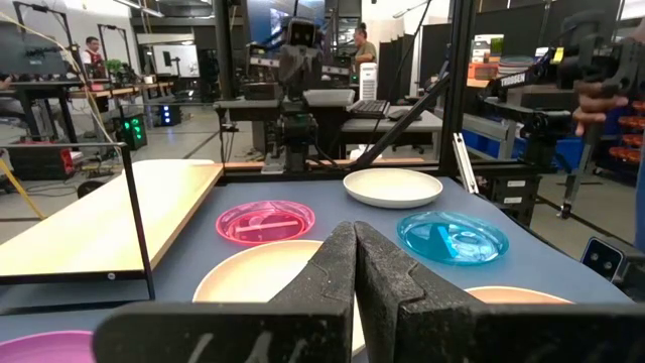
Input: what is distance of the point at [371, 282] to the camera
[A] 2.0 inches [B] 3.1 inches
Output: B
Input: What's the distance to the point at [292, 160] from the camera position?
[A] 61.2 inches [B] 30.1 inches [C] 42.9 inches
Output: B
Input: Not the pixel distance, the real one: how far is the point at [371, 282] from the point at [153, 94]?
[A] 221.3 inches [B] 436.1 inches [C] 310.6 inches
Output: A
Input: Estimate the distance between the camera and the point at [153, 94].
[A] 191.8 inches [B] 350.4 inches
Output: A
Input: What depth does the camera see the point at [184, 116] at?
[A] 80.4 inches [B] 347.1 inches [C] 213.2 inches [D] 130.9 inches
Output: C
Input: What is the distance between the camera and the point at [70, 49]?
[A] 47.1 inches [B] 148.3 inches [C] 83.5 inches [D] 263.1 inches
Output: B
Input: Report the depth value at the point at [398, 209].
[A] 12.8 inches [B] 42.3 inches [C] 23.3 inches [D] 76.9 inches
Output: C
